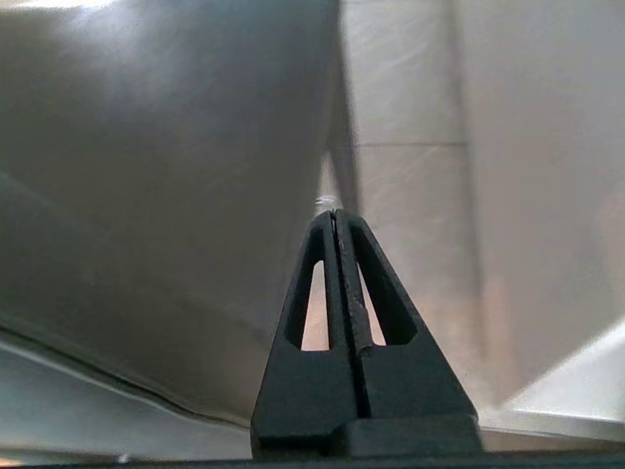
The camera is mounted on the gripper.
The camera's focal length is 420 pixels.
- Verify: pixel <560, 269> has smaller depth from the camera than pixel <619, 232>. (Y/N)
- N
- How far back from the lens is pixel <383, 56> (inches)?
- 46.8 inches
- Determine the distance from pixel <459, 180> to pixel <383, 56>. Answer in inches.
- 19.1 inches
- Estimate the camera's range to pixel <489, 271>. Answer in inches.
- 24.5 inches
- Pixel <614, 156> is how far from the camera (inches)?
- 10.5 inches
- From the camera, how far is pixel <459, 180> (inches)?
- 36.3 inches
